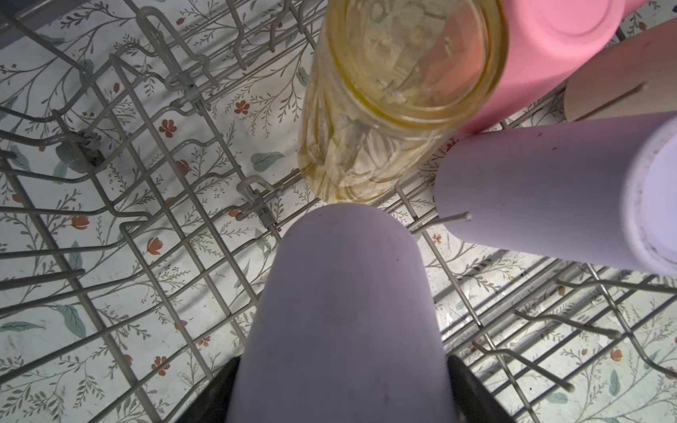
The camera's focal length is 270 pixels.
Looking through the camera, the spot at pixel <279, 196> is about 26.4 centimetres away.
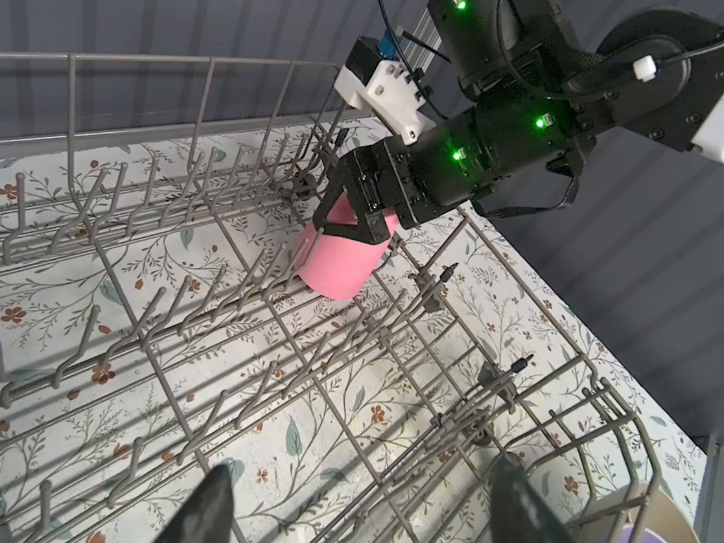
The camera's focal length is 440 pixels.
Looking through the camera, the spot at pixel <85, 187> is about 43.8 centimetres away.
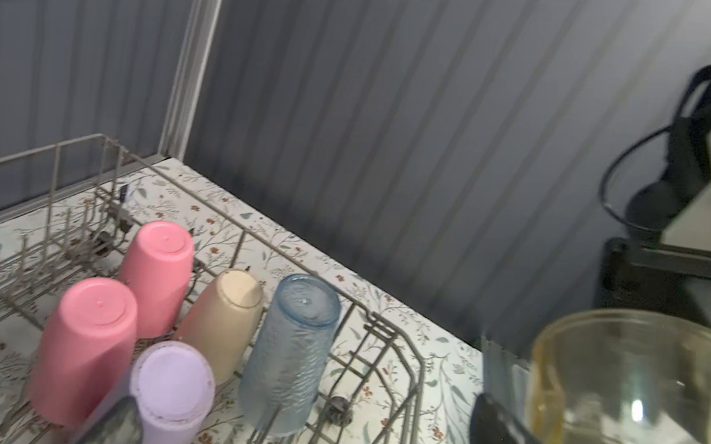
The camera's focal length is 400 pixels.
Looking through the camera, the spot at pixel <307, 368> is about 38.6 centimetres away.
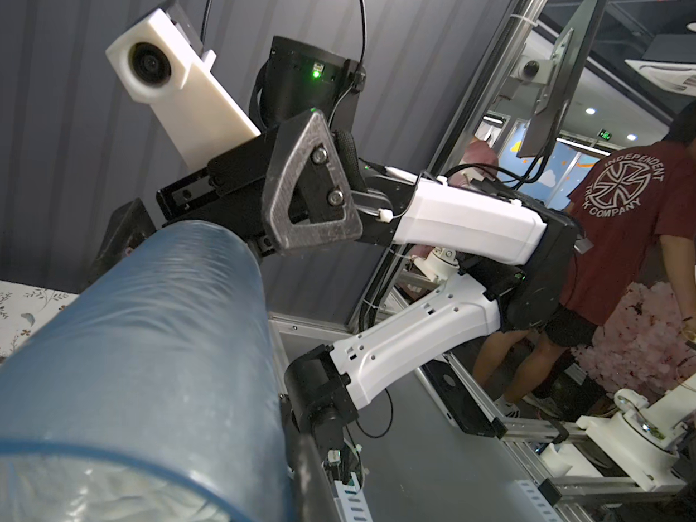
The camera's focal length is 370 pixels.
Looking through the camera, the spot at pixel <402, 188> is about 33.2 centimetres away.
